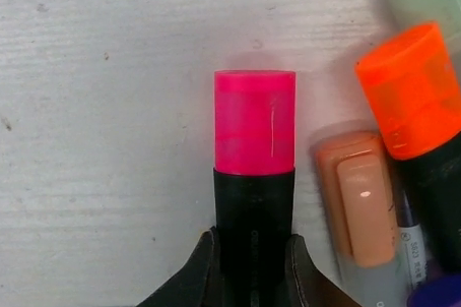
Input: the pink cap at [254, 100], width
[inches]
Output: 1.0 inches
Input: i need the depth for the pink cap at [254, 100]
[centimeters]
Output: 12.0 centimeters
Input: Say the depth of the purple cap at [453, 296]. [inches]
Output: 5.5 inches
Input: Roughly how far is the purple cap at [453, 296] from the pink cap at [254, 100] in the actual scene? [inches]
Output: 3.9 inches
